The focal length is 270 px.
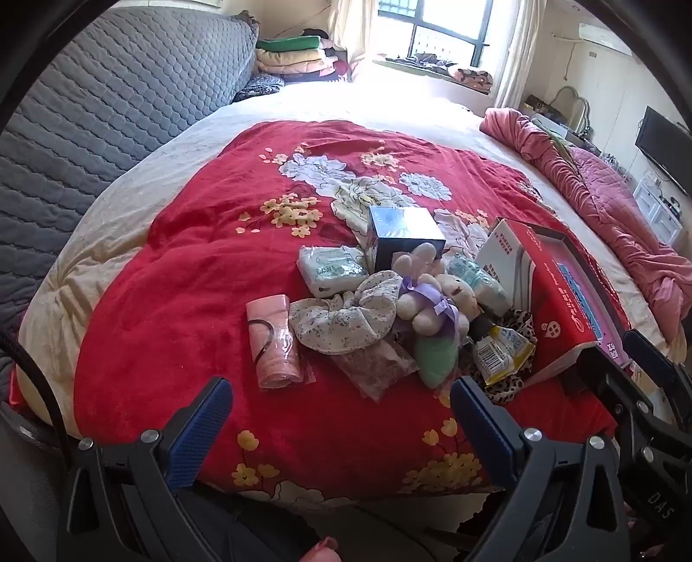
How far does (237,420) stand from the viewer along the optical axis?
18.9 centimetres

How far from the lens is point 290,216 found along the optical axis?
352mm

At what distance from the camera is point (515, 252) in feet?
0.82

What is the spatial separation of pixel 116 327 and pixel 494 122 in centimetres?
145.5

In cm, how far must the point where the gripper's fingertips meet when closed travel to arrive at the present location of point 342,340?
7.5

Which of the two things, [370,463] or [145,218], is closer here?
[370,463]

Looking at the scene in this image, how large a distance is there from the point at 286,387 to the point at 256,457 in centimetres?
6.6

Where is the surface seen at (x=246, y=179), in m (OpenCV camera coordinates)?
(-0.168, -0.213, 0.404)

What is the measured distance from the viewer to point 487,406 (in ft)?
0.27

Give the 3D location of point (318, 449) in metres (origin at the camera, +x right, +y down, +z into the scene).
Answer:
(-0.020, 0.118, 0.190)

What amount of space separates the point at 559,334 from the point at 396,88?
3.01 meters

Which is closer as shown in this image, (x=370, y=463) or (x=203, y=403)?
(x=203, y=403)

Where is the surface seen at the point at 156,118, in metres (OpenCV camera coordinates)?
(-0.548, -0.542, 0.489)

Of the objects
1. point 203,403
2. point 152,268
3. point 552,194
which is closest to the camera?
point 203,403

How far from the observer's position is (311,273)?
0.25 metres

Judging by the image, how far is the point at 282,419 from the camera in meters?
0.20

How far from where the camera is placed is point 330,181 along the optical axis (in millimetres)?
443

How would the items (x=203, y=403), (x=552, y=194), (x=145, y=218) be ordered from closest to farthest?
1. (x=203, y=403)
2. (x=145, y=218)
3. (x=552, y=194)

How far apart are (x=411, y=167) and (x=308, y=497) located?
0.60 m

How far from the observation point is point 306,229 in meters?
0.34

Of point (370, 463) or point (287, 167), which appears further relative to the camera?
point (287, 167)

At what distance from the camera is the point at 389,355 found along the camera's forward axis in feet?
0.67

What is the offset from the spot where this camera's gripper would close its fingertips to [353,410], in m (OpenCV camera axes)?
(0.009, 0.055, 0.077)

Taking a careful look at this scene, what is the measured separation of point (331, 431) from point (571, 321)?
9.58 inches

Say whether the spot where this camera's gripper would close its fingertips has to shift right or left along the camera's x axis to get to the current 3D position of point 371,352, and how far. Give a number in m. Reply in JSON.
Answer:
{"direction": "right", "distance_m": 0.022}

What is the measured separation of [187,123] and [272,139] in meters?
0.48

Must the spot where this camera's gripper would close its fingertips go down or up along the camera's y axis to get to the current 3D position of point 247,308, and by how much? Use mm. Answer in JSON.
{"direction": "up", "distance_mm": 29}
